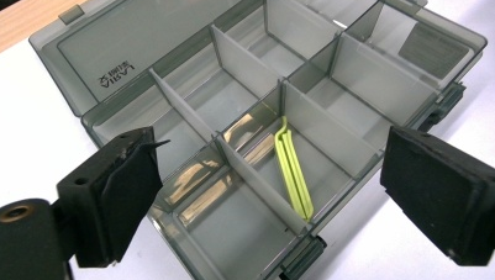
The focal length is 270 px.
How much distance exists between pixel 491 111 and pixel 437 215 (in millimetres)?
157

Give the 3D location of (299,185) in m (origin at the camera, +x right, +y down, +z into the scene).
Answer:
(0.030, 0.026, 0.155)

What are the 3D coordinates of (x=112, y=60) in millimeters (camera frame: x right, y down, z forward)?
(-113, -67, 225)

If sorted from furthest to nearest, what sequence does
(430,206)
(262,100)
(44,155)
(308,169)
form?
(44,155) → (308,169) → (262,100) → (430,206)

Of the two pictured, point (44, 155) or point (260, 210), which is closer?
point (260, 210)

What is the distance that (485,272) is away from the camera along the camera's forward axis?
5.38 inches

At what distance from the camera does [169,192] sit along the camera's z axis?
0.14 meters

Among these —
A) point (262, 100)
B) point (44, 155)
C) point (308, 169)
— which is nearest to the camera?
point (262, 100)

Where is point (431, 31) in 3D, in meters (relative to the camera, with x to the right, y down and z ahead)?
(0.116, -0.068, 0.165)

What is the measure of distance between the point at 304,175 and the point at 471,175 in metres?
0.11

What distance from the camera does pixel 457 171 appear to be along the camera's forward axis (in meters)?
0.06

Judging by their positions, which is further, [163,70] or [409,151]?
[163,70]

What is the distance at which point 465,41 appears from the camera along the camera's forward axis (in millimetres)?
154

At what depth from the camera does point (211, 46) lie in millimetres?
210

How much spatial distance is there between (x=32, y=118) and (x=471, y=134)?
1.026 feet

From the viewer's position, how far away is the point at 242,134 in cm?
16.2

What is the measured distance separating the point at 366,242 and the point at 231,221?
7.7 centimetres

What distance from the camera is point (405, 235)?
147mm

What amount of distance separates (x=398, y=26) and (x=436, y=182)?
14.9cm

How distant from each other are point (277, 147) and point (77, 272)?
0.454ft

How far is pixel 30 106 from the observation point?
214 millimetres

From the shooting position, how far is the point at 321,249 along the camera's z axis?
12.1 cm

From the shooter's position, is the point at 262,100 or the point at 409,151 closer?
the point at 409,151
